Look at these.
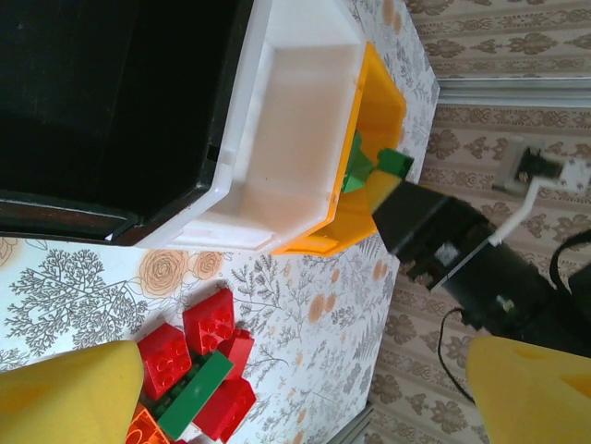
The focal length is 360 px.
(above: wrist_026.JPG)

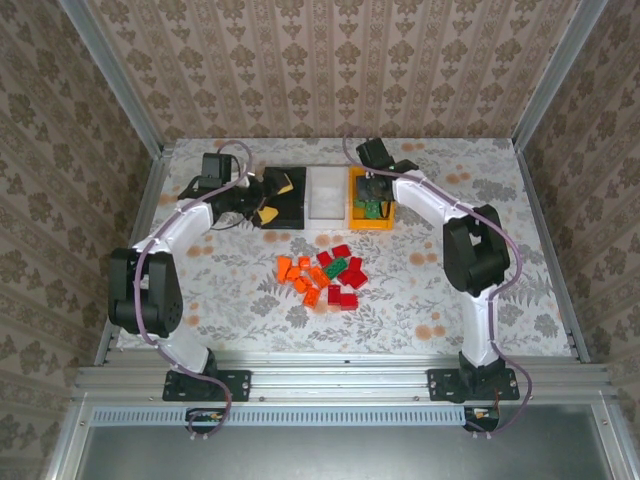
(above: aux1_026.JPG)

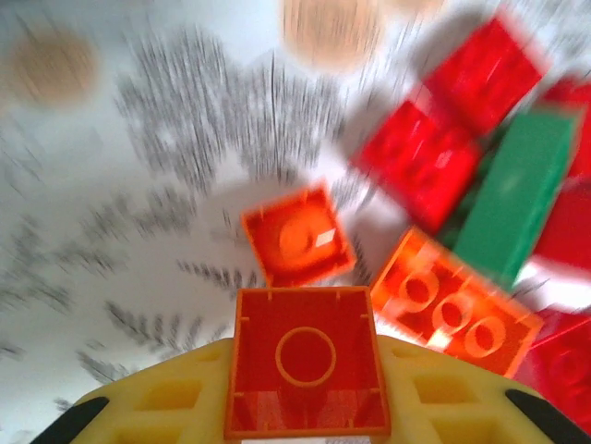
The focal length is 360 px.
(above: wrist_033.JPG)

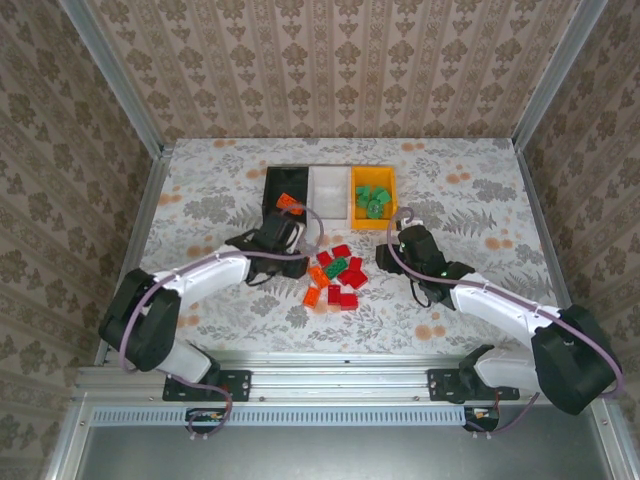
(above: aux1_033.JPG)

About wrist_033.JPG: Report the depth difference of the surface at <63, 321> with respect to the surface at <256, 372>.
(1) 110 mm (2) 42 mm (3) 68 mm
2
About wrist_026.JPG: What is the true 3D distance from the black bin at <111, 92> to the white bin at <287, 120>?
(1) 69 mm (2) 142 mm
2
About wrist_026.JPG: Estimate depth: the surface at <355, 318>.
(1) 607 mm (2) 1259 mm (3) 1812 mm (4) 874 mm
1
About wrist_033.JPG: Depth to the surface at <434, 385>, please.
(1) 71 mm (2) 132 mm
1
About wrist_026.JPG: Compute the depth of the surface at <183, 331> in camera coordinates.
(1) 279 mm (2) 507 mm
1
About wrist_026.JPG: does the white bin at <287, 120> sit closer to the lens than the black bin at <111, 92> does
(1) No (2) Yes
1
